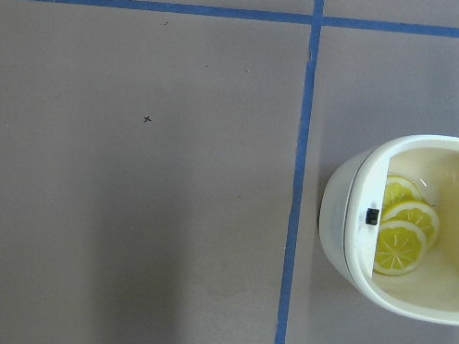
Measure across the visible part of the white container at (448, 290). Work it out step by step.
Real size ≈ 12.6 cm
Edge pixels: (405, 137), (405, 315)
Size in the image = 315 − 137 = 178 px
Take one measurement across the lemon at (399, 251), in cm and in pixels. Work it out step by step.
Real size ≈ 5.4 cm
Edge pixels: (396, 274), (405, 221)
Size in the image = √((405 − 396)² + (274 − 221)²) = 54 px
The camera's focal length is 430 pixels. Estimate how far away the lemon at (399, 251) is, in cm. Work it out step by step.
Depth = focal length × real size / size in the image = 430 × 5.4 / 54 = 43.0 cm
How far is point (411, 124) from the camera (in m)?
0.44
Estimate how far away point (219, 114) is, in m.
0.46
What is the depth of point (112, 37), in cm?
47.0
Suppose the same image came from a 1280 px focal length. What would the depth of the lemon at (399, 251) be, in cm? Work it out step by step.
Depth = focal length × real size / size in the image = 1280 × 5.4 / 54 = 128.0 cm
